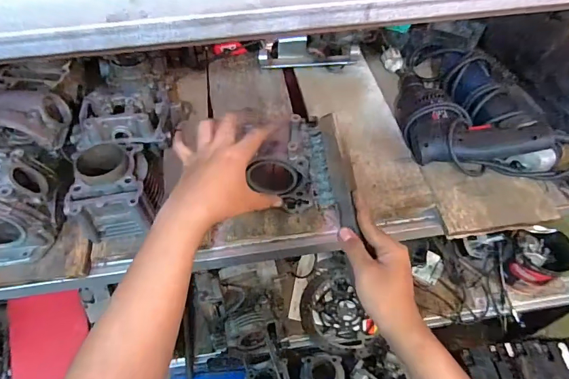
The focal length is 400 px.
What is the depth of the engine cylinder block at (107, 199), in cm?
56.1
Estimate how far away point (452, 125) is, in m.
0.61
